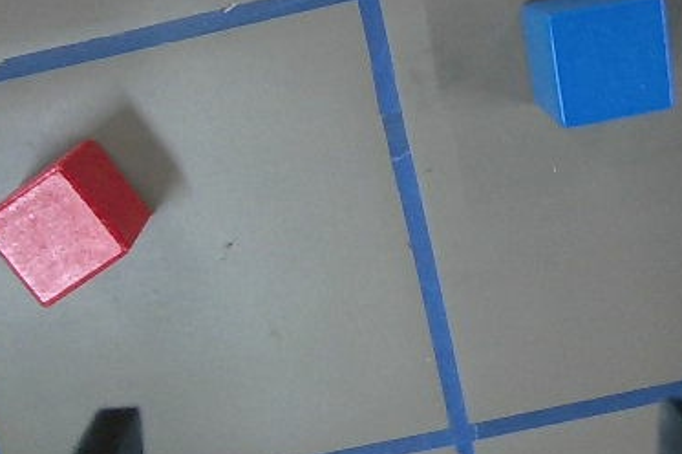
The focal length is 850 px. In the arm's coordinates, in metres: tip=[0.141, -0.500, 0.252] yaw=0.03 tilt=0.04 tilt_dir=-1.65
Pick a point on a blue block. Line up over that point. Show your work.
Blue block: at (598, 44)
Spot straight below the gripper: (360, 153)
Offset right in the picture ≈ 0.098 m
Offset up in the picture ≈ 0.054 m
Picture right, in the arm's axes = (cos(yaw), sin(yaw)) = (cos(0.03), sin(0.03)) = (1.000, 0.030)
Picture up, in the arm's axes = (-sin(yaw), cos(yaw)) = (-0.030, 1.000)
Move = offset right × picture right + offset up × picture up = 0.098 × (1.000, 0.030) + 0.054 × (-0.030, 1.000) = (0.096, 0.057) m
New position = tip + move = (0.141, -0.500) + (0.096, 0.057) = (0.237, -0.443) m
Distance to move = √(0.096² + 0.057²) = 0.112 m
Lined up before moving (within 0.02 m)? 0.112 ≥ 0.02, so no
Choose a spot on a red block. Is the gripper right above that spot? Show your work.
Red block: at (75, 218)
Spot straight below the gripper: (360, 153)
Offset right in the picture ≈ -0.126 m
Offset up in the picture ≈ -0.017 m
Picture right, in the arm's axes = (cos(yaw), sin(yaw)) = (cos(0.03), sin(0.03)) = (1.000, 0.030)
Picture up, in the arm's axes = (-sin(yaw), cos(yaw)) = (-0.030, 1.000)
Move = offset right × picture right + offset up × picture up = -0.126 × (1.000, 0.030) + (-0.017) × (-0.030, 1.000) = (-0.125, -0.021) m
New position = tip + move = (0.141, -0.500) + (-0.125, -0.021) = (0.016, -0.521) m
Distance to move = √((-0.125)² + (-0.021)²) = 0.127 m
Lined up (within 0.02 m)? 0.127 ≥ 0.02, so no
